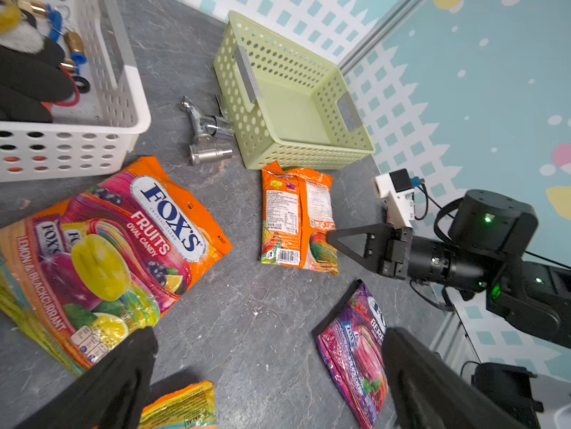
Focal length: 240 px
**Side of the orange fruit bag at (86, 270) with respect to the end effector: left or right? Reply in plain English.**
Left!

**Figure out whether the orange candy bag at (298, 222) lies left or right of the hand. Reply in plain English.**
That's right.

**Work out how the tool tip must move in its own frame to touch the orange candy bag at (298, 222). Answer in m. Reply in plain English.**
The gripper should go 0.049 metres right, 0.088 metres down and 0.241 metres forward.

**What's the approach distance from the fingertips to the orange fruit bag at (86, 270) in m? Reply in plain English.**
Around 0.083 metres forward.

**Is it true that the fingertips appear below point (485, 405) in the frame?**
No.

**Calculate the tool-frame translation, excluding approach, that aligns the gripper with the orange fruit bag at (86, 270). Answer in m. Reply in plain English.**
To line the gripper up with the orange fruit bag at (86, 270) in its own frame, it should move 0.138 metres left and 0.036 metres down.

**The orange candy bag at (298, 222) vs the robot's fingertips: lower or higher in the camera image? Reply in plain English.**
In the camera image, the orange candy bag at (298, 222) appears higher than the robot's fingertips.

